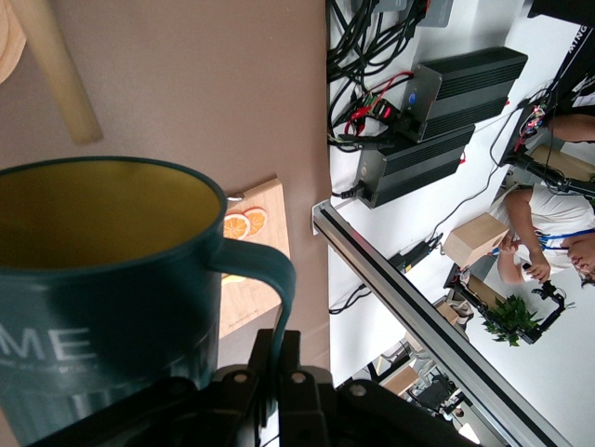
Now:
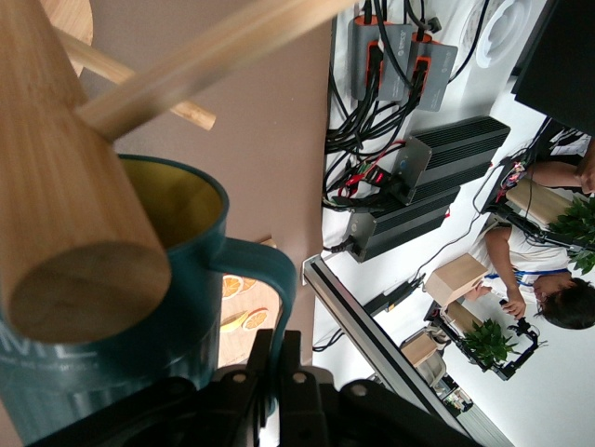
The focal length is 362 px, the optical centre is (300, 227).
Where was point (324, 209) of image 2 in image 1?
[331, 148]
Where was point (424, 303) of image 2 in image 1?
[443, 268]
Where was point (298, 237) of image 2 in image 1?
[305, 177]
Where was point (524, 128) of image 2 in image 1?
[544, 62]
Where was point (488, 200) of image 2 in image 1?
[506, 151]
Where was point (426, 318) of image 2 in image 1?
[446, 286]
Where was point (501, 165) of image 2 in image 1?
[519, 109]
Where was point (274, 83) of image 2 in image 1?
out of view
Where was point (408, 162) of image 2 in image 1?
[417, 95]
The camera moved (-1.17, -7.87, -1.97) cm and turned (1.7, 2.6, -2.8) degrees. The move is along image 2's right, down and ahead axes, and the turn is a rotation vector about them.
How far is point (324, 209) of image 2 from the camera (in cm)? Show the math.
Match in image 1: (331, 148)
Lens distortion: small
Without the rotation = (331, 148) rotated by (-1.7, -2.6, 2.8) degrees = (318, 161)
Parallax in y = 161 - 209 = -48 px
Pixels from centre = 161 - 227 = -66 px
Depth = (focal length * move down - pixels from centre * move ahead) / parallax = (362 * (-7.87) - (-66) * (-1.97)) / (-48) = (-2848.94 - 130.02) / (-48) = -2978.96 / (-48) = 62.1 cm
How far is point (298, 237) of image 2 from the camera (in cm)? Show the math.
Match in image 1: (305, 177)
Lens distortion: small
Without the rotation = (305, 177) rotated by (-1.7, -2.6, 2.8) degrees = (291, 188)
Parallax in y = 188 - 237 = -49 px
Pixels from centre = 188 - 227 = -39 px
Depth = (focal length * move down - pixels from centre * move ahead) / parallax = (362 * (-7.87) - (-39) * (-1.97)) / (-49) = (-2848.94 - 76.83) / (-49) = -2925.77 / (-49) = 59.7 cm
